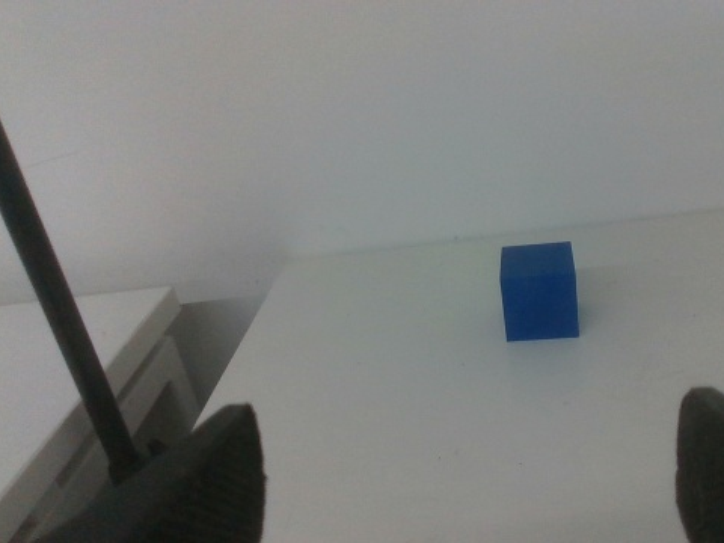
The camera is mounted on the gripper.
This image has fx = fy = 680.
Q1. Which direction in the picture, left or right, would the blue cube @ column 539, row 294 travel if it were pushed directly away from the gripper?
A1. right

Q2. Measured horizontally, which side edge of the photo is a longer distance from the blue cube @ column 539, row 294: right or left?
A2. left

